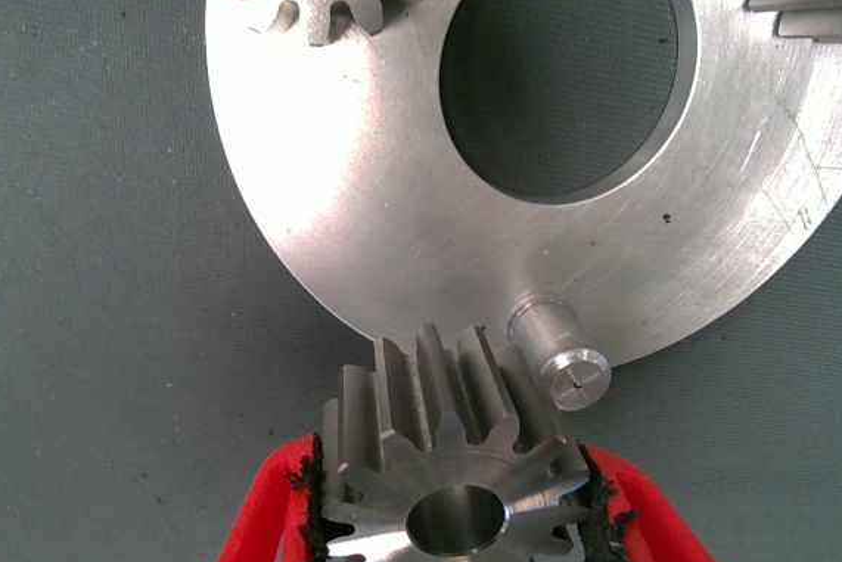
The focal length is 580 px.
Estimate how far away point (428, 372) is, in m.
0.086
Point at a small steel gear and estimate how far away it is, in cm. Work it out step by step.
Pixel: (454, 468)
Endpoints: (325, 465), (586, 465)
Size in pixels = 586 − 325 = 261 px
Real size ≈ 3.8 cm
Distance from the camera = focal length × real size ÷ size in pixels = 580 × 3.8 ÷ 261 = 8.4 cm
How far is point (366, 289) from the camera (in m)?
0.126
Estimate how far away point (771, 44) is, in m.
0.109
